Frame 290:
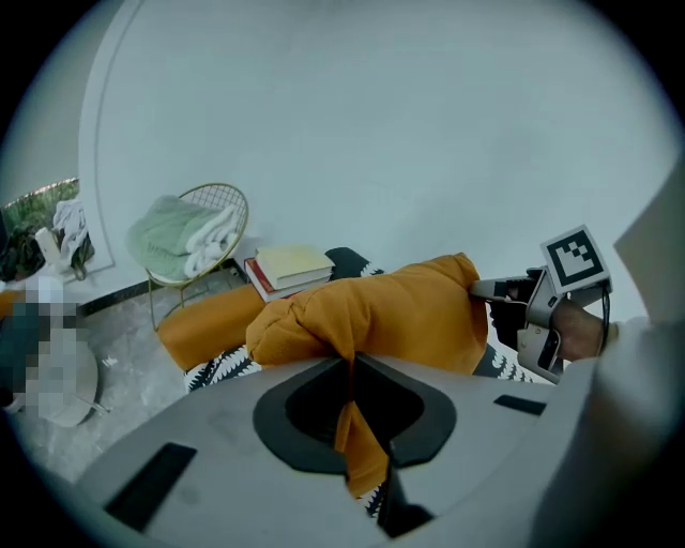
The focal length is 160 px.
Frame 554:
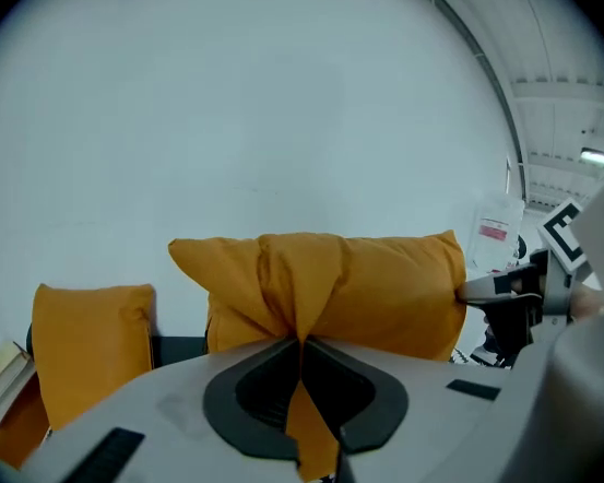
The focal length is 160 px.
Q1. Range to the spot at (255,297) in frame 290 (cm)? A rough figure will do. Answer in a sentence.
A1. I'd say 45 cm.

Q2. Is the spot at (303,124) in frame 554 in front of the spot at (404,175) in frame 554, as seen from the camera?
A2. yes

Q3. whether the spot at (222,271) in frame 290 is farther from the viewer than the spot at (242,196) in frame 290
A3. yes

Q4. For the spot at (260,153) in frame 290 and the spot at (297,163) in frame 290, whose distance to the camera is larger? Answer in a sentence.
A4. The farther one is the spot at (260,153) in frame 290.

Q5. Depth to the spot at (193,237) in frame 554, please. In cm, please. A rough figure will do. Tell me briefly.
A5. Maybe 29 cm.

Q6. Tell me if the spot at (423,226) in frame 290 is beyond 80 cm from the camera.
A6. no

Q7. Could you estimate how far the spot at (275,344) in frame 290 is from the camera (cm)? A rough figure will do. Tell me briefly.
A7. About 9 cm.

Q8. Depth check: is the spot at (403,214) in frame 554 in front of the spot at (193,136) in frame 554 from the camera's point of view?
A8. no

